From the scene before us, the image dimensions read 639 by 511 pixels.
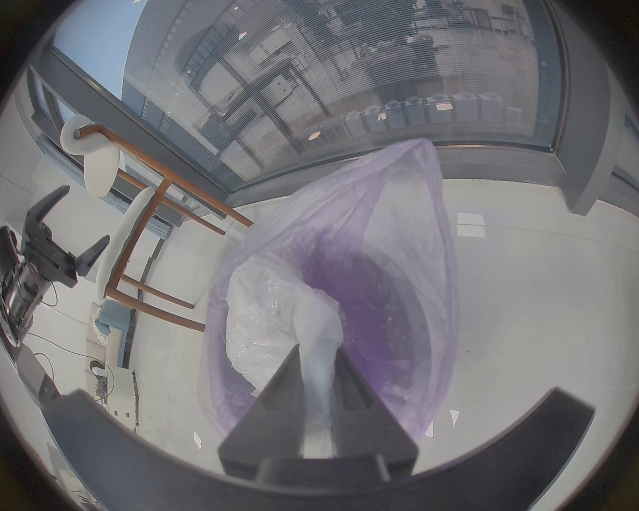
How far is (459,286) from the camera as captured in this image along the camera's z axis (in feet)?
0.947

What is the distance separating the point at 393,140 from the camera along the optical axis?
16.57 inches

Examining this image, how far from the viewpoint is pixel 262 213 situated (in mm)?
741

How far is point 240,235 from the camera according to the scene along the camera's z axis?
0.763 metres

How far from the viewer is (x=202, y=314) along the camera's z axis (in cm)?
70.8

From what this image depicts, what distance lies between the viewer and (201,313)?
28.04 inches
